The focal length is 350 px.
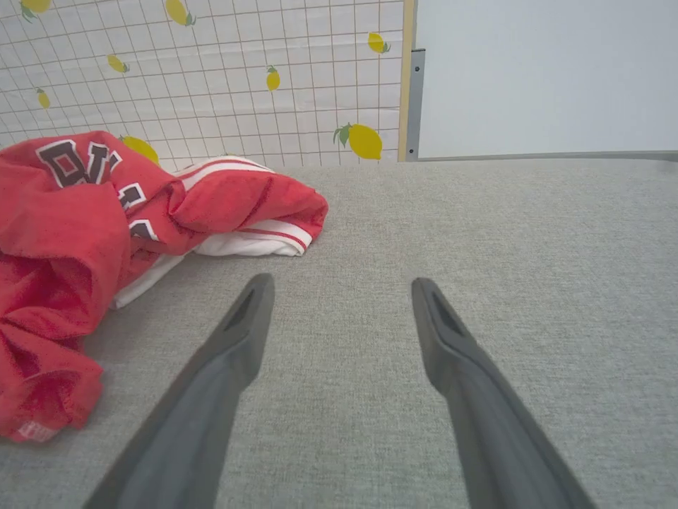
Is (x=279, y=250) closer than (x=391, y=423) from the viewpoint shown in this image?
No

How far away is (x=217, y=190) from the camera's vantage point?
8.25 inches

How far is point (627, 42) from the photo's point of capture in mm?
855

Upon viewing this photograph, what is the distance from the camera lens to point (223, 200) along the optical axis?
0.697 feet

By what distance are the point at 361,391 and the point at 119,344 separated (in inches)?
5.28

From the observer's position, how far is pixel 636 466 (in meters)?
0.128

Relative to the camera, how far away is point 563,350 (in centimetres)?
16.7

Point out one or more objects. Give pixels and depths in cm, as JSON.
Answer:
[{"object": "garment", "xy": [54, 233], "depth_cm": 16.0}, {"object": "lemon-printed screen", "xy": [195, 63], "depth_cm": 76.5}, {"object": "pale panel", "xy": [583, 71], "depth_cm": 90.4}]

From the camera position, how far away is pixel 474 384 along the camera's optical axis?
7.1 cm

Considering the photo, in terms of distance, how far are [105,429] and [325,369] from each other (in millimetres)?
102

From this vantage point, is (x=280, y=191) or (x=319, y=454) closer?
(x=319, y=454)

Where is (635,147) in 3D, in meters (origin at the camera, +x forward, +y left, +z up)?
(1.018, -0.873, 0.315)

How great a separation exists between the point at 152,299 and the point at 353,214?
0.155 meters

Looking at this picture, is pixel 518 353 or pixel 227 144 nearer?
pixel 518 353

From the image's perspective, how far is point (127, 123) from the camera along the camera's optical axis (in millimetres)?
855

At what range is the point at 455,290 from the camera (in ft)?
0.663

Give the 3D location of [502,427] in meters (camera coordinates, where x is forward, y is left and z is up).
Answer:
(0.062, -0.029, -0.031)

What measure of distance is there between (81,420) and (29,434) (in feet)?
0.062
